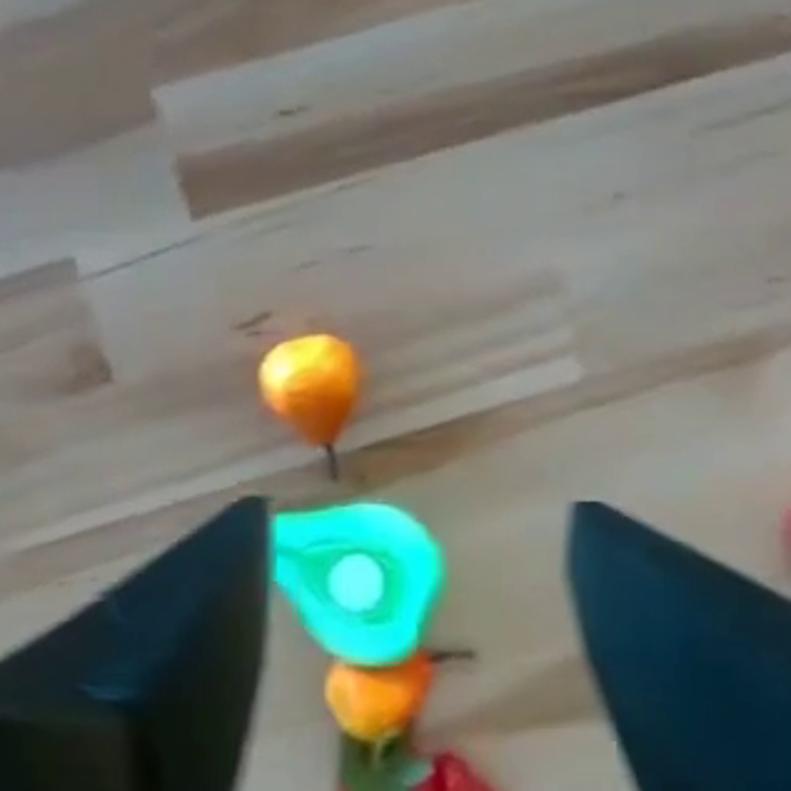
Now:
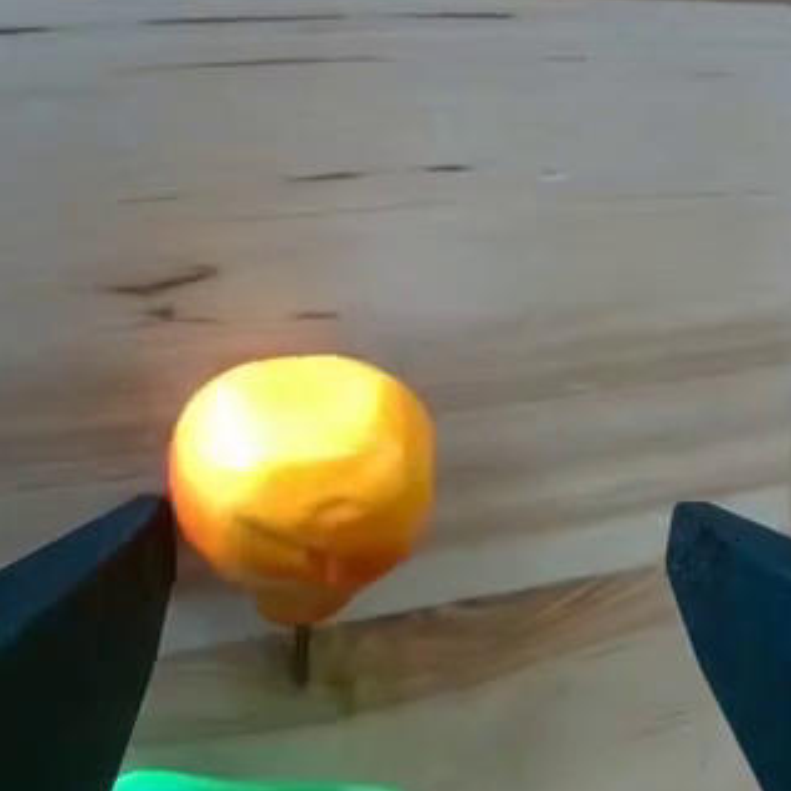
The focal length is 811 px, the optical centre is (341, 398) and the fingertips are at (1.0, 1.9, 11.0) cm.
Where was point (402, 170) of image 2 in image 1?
[337, 255]
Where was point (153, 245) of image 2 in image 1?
[248, 308]
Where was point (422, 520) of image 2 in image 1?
[378, 397]
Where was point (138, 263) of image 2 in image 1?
[244, 315]
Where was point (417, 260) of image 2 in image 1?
[351, 289]
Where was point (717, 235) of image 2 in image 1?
[494, 245]
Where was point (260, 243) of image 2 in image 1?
[287, 297]
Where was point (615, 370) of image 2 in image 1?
[460, 316]
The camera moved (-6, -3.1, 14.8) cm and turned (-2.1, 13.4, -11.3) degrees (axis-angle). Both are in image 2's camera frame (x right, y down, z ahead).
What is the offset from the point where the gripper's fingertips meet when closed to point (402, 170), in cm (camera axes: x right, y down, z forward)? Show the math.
Match in image 1: (337, 255)
Lens distortion: small
Without the rotation = (337, 255) rotated by (2.1, -13.4, 11.3) degrees = (177, 203)
Shift in x = 177 - 402 = -225 px
Pixels from centre = 177 - 341 = -164 px
Depth = (focal length * move right - pixels from centre * move ahead) / shift = (811 * (-6) - (-164) * 14.8) / (-225) = (-4866 - (-2427.2)) / (-225) = -2438.8 / (-225) = 10.8 cm
Right of the camera = (x - centre x) * depth / focal length = (402 - 341) * 10.8 / 811 = 0.8 cm
Down from the camera = (y - centre y) * depth / focal length = (170 - 398) * 10.8 / 811 = -3.0 cm
From the fingertips = (right, down, depth) - fingertips = (0.8, -3.0, 10.8) - (1.0, 1.9, 11.0) = (-0.2, -4.9, -0.2) cm
Would the fingertips close on that exact spot? no
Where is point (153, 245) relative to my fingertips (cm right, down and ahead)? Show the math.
Match in image 1: (248, 308)
Lens distortion: small
Without the rotation = (248, 308) rotated by (2.1, -13.4, 11.3) degrees = (71, 235)
Shift in x = 71 - 153 = -82 px
Pixels from centre = 71 - 341 = -270 px
Depth = (focal length * move right - pixels from centre * move ahead) / shift = (811 * (-6) - (-270) * 14.8) / (-82) = (-4866 - (-3996)) / (-82) = -870 / (-82) = 10.6 cm
Right of the camera = (x - centre x) * depth / focal length = (153 - 341) * 10.6 / 811 = -2.5 cm
Down from the camera = (y - centre y) * depth / focal length = (245 - 398) * 10.6 / 811 = -2.0 cm
From the fingertips = (right, down, depth) - fingertips = (-2.5, -2.0, 10.6) - (1.0, 1.9, 11.0) = (-3.5, -3.9, -0.4) cm
Would the fingertips close on that exact spot? no
